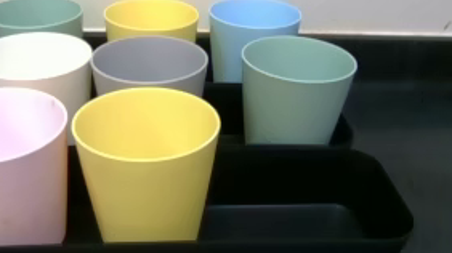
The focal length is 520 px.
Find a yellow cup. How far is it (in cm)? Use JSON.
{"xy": [146, 128], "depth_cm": 31.7}
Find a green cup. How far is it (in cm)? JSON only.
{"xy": [281, 120], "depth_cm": 35.2}
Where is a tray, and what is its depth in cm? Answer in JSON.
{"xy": [306, 224], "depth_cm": 34.8}
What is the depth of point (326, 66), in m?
0.386
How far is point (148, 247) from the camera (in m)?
0.270
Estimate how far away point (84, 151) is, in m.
0.260
